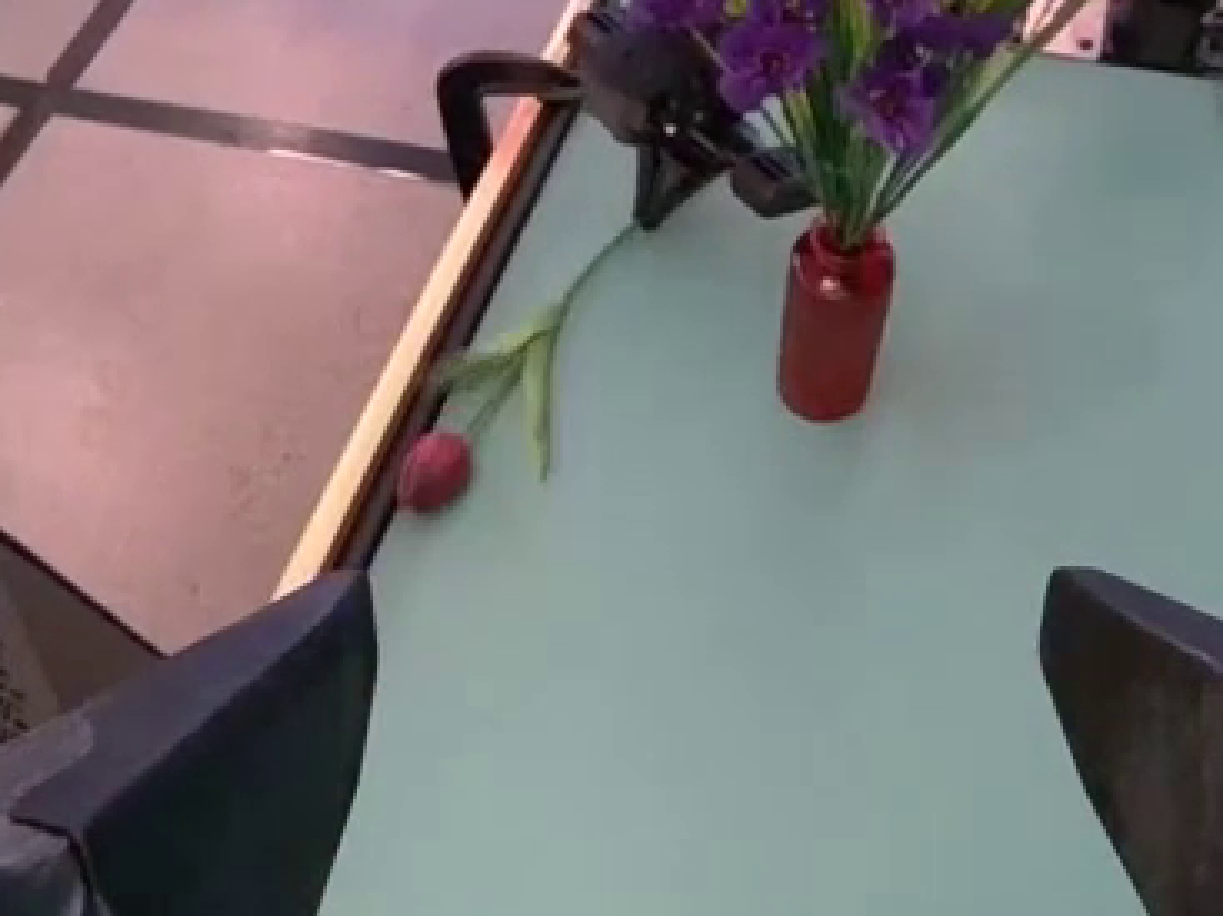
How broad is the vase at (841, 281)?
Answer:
Close to 0.051 m.
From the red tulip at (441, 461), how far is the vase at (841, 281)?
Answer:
They're about 0.229 m apart.
